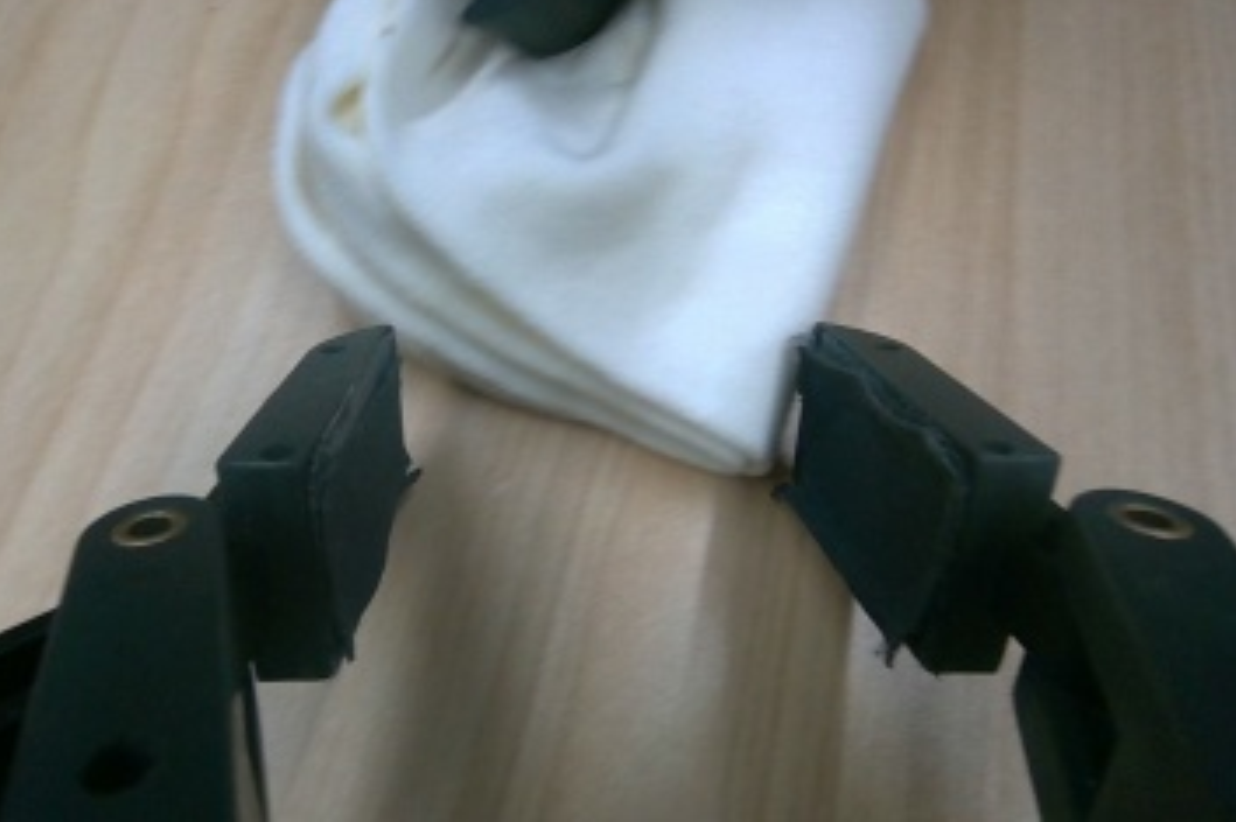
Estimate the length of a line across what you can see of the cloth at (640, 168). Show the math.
Actual size ≈ 7.3 cm
Edges: (302, 56), (850, 238)
Size in pixels = √((850 − 302)² + (238 − 56)²) = 577 px
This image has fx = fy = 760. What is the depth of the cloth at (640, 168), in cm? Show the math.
Depth = focal length × actual size ÷ size in pixels = 760 × 7.3 ÷ 577 = 9.6 cm
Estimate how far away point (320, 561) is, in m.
0.07
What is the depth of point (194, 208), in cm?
12.8
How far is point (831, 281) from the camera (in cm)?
9.6
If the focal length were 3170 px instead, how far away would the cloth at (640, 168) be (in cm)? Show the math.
Depth = focal length × actual size ÷ size in pixels = 3170 × 7.3 ÷ 577 = 40.1 cm
